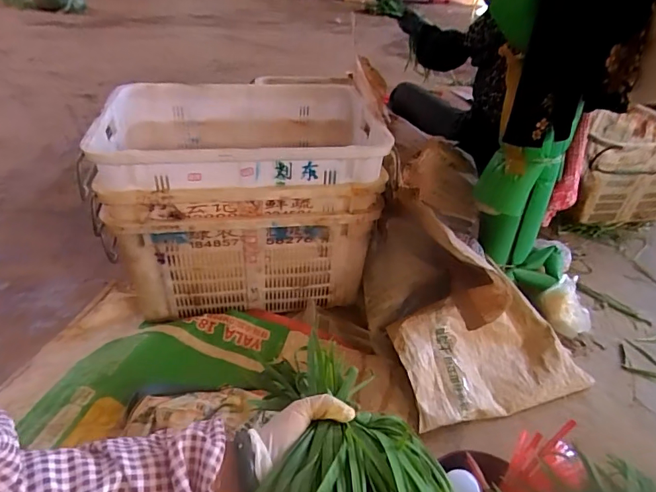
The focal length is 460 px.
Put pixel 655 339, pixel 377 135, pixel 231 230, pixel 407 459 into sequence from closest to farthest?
1. pixel 407 459
2. pixel 231 230
3. pixel 377 135
4. pixel 655 339

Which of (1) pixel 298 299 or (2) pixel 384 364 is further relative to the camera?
(1) pixel 298 299

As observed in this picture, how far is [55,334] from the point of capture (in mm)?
1209

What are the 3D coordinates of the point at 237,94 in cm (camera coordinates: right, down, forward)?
(-26.6, -44.8, 135.7)

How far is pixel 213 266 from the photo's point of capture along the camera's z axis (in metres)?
1.160

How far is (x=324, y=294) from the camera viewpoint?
131.5cm

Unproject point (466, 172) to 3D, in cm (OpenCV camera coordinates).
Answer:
(42.7, -22.7, 141.6)

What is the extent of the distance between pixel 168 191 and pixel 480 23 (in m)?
1.175

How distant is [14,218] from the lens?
5.677 ft

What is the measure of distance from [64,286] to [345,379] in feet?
3.974

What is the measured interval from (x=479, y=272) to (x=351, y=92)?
2.261 ft

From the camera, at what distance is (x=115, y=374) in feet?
3.422

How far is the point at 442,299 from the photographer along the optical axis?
1182mm

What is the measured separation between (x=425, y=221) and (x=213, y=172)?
49.3 cm

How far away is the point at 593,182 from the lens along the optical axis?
71.13 inches

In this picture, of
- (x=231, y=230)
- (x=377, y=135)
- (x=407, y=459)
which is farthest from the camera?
(x=377, y=135)

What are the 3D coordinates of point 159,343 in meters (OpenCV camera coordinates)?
(-0.426, 0.246, 1.160)

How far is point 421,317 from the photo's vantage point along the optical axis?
1.149 meters

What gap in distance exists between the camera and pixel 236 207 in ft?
3.470

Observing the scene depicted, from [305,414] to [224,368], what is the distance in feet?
2.314

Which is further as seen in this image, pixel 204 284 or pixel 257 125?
pixel 257 125

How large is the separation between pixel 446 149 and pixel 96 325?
1110 millimetres
